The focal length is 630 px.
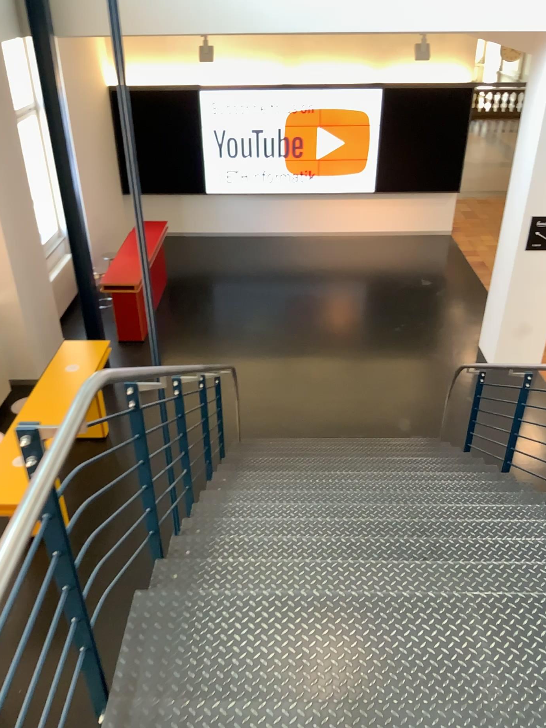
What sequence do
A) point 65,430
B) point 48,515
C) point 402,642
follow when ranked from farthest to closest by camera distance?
1. point 402,642
2. point 48,515
3. point 65,430

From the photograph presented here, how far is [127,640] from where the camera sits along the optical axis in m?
2.03

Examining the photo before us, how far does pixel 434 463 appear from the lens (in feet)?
15.5

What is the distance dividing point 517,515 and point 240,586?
1716 millimetres

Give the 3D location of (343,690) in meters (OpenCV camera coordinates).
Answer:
(0.21, 0.96, 1.88)

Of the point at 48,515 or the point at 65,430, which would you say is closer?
the point at 65,430

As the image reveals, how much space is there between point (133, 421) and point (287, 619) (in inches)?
38.2

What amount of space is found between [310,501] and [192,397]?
0.96 meters

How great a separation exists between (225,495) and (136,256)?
1587mm

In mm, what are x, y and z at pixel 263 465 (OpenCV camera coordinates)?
(-68, 737, 4586)

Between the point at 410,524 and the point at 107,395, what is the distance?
166cm

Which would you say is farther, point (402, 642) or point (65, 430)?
point (402, 642)

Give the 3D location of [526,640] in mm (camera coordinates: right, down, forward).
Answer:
(807, 879, 2028)

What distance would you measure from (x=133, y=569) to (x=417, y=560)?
1.14 meters

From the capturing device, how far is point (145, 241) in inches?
113

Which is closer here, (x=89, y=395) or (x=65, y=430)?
(x=65, y=430)

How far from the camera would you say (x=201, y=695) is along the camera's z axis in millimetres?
1862

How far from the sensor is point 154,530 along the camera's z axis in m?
2.72

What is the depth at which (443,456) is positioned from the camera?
496 centimetres

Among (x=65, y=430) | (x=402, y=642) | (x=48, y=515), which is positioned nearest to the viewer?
(x=65, y=430)

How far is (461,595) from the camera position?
225cm

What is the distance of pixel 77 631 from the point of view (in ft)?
5.84

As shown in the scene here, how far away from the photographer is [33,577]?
1468mm
